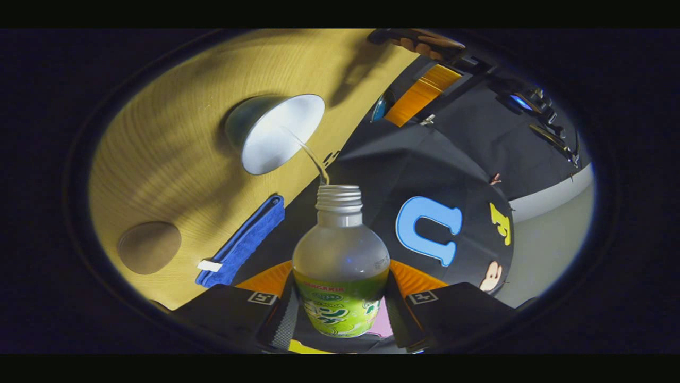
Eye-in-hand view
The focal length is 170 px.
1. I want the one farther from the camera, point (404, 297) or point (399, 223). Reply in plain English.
Point (399, 223).
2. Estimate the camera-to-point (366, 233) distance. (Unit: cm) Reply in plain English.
9.4 cm from the camera.
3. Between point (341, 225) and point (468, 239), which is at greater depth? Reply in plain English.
Looks like point (468, 239).
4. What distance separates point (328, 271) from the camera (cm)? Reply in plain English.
7.8 cm, roughly.
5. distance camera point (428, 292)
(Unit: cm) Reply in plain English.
About 6.7 cm.
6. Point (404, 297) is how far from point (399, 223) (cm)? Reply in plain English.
Around 49.6 cm.
